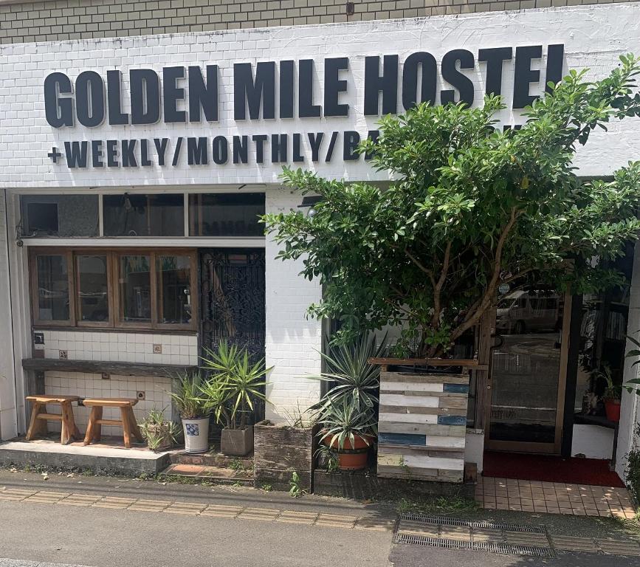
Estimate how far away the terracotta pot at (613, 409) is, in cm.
588.7
